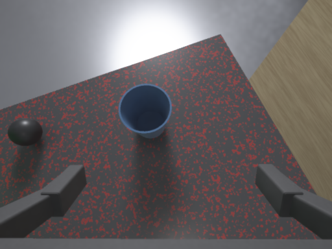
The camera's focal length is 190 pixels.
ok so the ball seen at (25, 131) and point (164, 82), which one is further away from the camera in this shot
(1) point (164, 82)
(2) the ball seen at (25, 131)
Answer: 1
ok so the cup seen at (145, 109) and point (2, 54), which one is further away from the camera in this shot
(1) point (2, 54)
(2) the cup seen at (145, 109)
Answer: 1
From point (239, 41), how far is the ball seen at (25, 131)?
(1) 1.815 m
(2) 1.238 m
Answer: 2
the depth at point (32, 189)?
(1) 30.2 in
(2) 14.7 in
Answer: 2
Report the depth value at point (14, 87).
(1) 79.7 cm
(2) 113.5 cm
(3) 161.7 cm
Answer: 2
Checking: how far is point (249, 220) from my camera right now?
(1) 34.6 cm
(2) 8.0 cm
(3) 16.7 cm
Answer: 1
